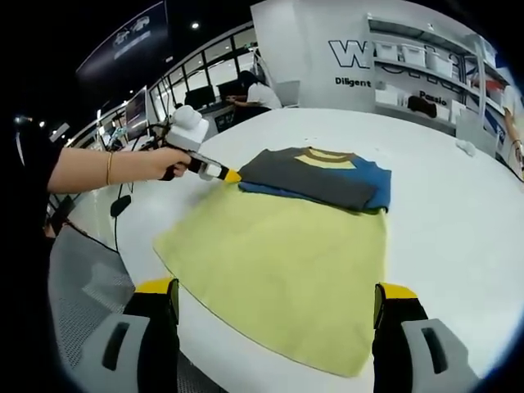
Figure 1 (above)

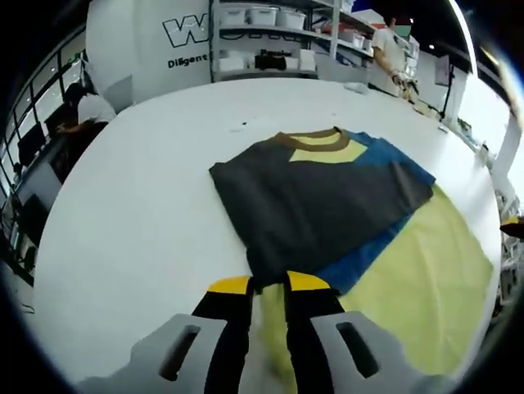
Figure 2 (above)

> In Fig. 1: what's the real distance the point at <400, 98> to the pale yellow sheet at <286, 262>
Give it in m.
2.162
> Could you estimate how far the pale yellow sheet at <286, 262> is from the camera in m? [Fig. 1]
0.217
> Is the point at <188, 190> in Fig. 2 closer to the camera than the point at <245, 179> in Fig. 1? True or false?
True.
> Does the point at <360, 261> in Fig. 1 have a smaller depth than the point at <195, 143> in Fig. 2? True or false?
True.
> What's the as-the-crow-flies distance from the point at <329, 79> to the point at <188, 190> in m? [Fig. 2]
1.668
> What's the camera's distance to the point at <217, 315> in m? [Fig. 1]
0.172
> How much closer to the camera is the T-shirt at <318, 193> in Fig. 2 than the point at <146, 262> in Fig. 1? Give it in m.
0.070
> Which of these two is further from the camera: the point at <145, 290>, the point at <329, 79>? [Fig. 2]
point at <329, 79>
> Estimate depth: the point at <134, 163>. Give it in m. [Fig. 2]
0.227
